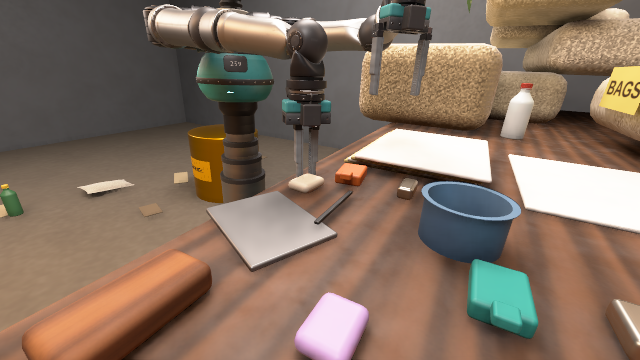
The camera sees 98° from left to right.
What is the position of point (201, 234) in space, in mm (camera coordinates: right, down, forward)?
(-151, 70, 355)

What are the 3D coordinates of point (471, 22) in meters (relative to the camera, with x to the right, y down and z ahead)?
(1.476, -1.535, 2.714)

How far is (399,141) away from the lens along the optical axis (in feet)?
2.388

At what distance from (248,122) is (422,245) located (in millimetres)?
729

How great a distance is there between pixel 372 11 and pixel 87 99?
3.894 m

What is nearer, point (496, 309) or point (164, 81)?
point (496, 309)

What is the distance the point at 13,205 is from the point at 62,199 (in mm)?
290

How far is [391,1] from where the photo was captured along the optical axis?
0.478 metres

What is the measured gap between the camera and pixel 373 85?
520 millimetres

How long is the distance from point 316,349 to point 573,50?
1.512 meters

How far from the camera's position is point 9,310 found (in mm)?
1206

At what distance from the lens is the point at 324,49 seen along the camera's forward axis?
448 mm

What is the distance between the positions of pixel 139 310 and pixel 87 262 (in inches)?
69.07

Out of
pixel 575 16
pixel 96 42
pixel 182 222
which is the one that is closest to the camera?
pixel 575 16

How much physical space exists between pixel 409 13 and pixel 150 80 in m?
5.103

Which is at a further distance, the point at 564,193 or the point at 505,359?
the point at 564,193

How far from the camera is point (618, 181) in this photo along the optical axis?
57.3cm

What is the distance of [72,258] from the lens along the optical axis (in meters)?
1.534

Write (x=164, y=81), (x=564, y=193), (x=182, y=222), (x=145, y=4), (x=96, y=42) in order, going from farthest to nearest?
1. (x=164, y=81)
2. (x=145, y=4)
3. (x=96, y=42)
4. (x=182, y=222)
5. (x=564, y=193)

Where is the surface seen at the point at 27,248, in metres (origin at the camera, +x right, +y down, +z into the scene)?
(-1.680, 0.394, 1.600)

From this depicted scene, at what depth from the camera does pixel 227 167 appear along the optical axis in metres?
0.953

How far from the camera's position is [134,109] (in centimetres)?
434.7

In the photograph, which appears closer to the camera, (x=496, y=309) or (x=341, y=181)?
(x=496, y=309)
